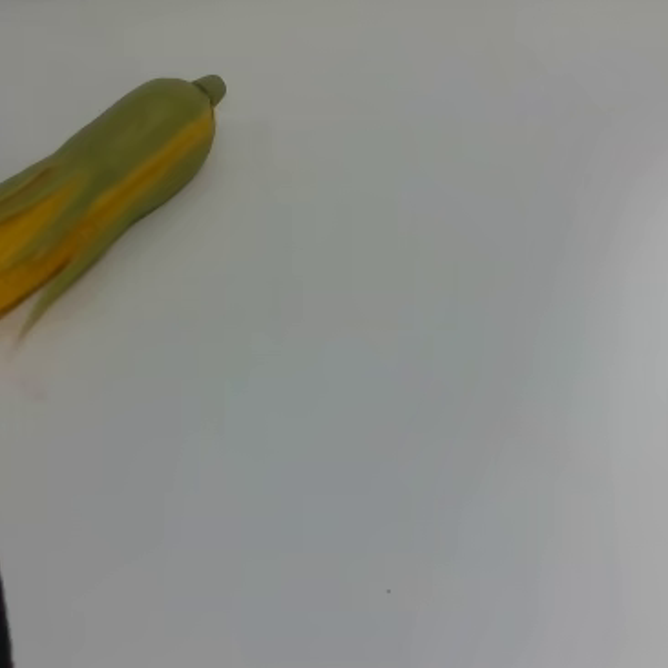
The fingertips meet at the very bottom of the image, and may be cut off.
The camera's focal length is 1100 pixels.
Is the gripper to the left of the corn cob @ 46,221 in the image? no
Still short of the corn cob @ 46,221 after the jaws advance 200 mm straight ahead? yes
